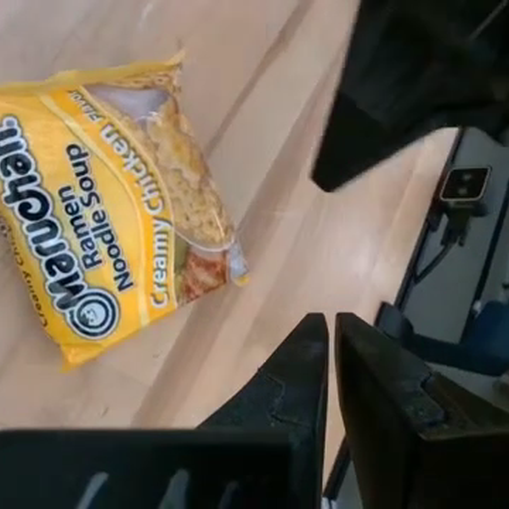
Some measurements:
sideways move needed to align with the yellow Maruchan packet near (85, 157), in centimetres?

Something like 10.1 cm left.

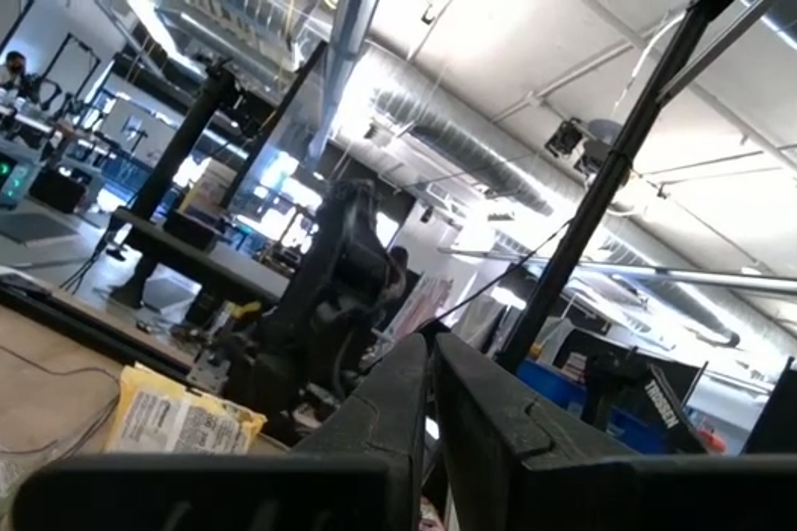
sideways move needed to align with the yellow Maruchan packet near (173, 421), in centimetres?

Something like 17.2 cm left.

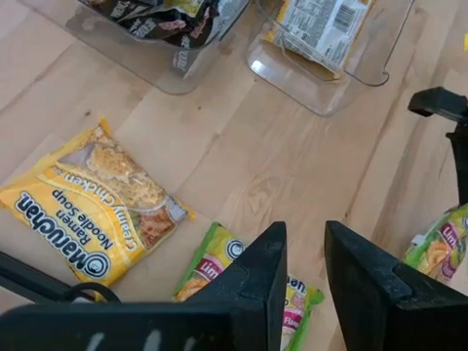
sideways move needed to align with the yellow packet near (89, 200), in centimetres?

Something like 18.4 cm left.

